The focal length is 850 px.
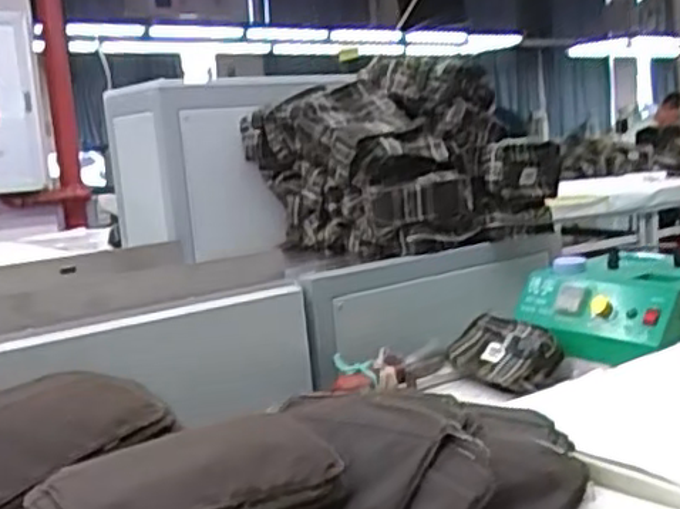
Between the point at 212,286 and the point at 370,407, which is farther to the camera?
the point at 212,286

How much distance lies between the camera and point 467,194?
162.3 centimetres

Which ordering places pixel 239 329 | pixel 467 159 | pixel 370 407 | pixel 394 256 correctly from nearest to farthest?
pixel 370 407, pixel 239 329, pixel 394 256, pixel 467 159

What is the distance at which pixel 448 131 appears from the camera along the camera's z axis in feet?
5.878

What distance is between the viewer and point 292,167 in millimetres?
1872

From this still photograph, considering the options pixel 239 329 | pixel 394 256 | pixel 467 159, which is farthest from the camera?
pixel 467 159

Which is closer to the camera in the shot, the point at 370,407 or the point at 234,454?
the point at 234,454

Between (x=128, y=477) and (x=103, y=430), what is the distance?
11.5 centimetres

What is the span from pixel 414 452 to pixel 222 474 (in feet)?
0.474

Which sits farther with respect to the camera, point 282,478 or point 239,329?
point 239,329

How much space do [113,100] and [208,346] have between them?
36.23 inches

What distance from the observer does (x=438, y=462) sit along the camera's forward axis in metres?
0.629

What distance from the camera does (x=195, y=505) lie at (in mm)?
557

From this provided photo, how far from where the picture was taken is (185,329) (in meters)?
1.293

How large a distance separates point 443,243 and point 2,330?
0.806 metres

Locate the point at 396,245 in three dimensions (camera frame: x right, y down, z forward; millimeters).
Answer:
(106, -17, 1607)

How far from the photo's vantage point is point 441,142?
1745mm

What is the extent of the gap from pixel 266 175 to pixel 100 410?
1246 mm

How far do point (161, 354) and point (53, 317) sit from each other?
16.5 centimetres

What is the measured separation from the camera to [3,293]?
131.8cm

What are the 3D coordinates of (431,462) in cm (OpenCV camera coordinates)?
(6.8, 15.4, 62.7)

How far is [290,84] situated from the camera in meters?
1.983

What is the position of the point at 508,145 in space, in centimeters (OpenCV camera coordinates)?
(35.0, -22.6, 176.9)
